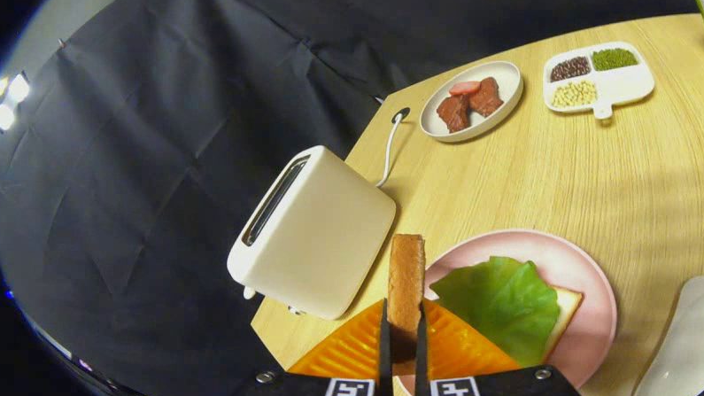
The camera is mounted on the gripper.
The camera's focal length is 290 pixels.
whether point [291, 138] is farther from the viewer than the cream toaster
Yes.

please estimate depth for point [494, 101]
I need it in centimeters. Roughly is fine. Say it as you would aloud.
Thirty-seven centimetres.

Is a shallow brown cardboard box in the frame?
No.

Locate a pink plate with one point.
[591, 275]

Range to the green leaf? I need it in centimeters. Roughly is fine. Say it as you would aloud.
Twenty centimetres.

